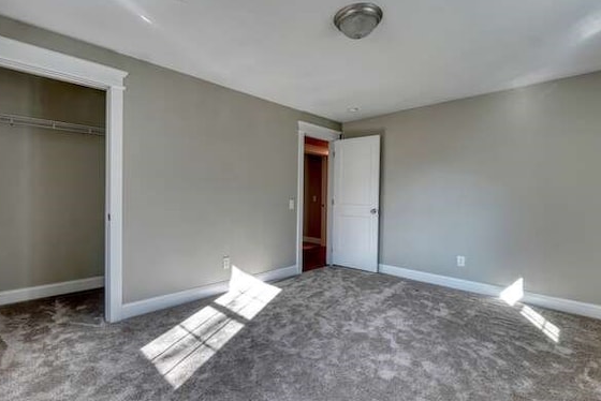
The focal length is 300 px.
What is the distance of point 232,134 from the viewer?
11.4 feet

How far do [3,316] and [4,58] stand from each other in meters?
2.17

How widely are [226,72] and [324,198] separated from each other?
4.41 m

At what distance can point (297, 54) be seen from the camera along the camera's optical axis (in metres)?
2.61

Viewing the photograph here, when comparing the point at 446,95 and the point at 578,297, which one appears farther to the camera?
the point at 446,95

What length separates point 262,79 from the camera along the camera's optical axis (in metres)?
3.19

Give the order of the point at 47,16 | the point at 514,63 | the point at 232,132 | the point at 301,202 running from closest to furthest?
the point at 47,16, the point at 514,63, the point at 232,132, the point at 301,202

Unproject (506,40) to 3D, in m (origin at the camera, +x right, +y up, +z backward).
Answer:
(1.57, 1.23, -2.38)

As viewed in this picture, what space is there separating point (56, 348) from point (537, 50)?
14.3ft

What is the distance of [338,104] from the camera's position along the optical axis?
13.2 ft

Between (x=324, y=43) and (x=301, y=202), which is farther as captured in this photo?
(x=301, y=202)

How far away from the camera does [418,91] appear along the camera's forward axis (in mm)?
3523

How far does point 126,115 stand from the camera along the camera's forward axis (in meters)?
2.64

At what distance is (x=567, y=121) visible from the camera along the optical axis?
311cm

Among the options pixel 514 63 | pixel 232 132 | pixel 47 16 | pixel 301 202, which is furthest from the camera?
pixel 301 202

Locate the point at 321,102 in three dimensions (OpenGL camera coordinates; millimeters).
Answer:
(264, 1266, -3938)

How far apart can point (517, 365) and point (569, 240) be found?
171cm

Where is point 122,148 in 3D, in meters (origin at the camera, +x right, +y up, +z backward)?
(-1.55, 0.45, -2.62)

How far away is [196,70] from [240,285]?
2396 mm

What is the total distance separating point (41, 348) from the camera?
83.7 inches

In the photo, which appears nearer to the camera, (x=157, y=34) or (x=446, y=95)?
(x=157, y=34)

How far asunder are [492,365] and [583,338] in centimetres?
107

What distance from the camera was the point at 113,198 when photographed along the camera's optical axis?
101 inches
